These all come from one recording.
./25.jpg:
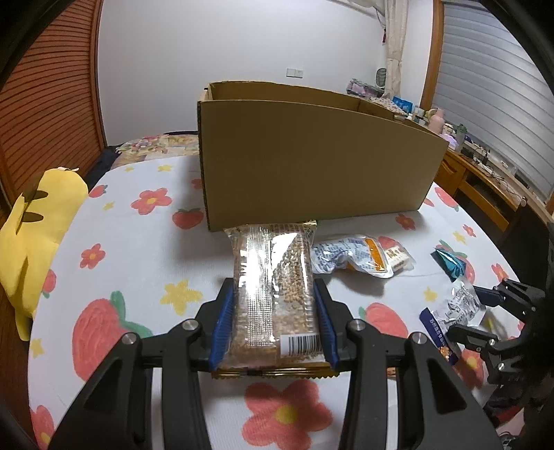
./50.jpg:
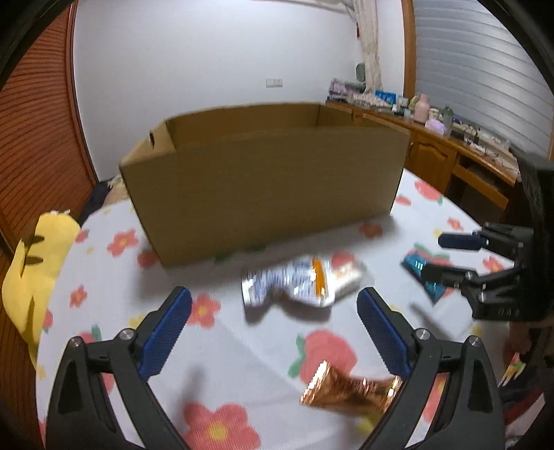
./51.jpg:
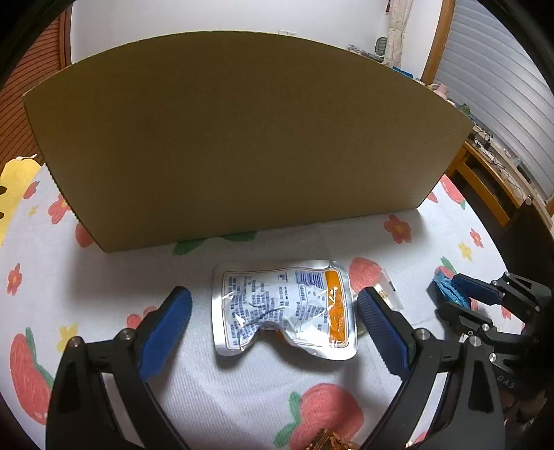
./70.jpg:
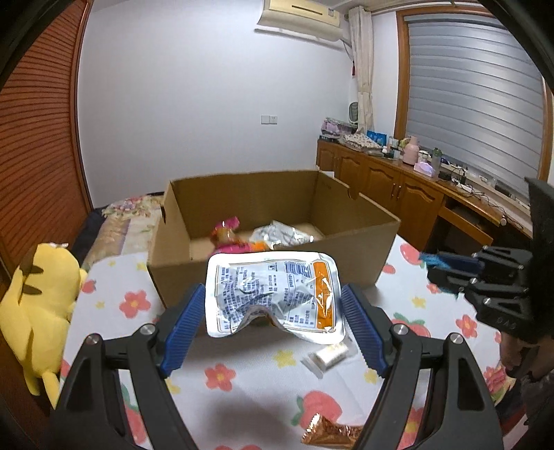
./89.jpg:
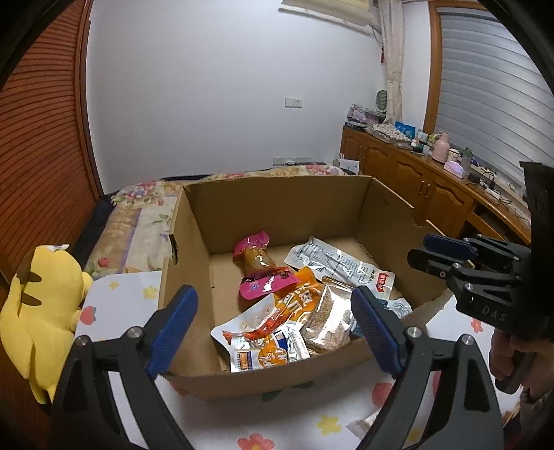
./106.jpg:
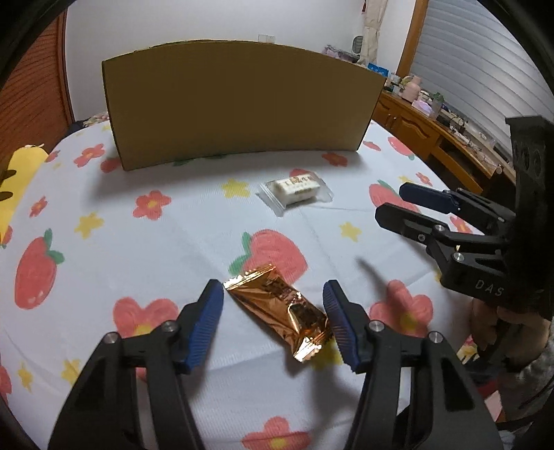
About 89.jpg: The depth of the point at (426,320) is 19.9 centimeters.
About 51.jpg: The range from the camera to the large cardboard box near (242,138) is 8.5 centimeters.
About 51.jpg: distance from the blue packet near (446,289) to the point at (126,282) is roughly 24.1 centimeters
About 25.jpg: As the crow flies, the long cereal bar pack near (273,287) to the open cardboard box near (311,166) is 11.3 centimeters.
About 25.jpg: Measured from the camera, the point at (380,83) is 172.0 centimeters away.
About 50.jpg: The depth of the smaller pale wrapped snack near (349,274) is 18.2 centimeters.
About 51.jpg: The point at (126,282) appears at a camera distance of 10.9 centimeters.
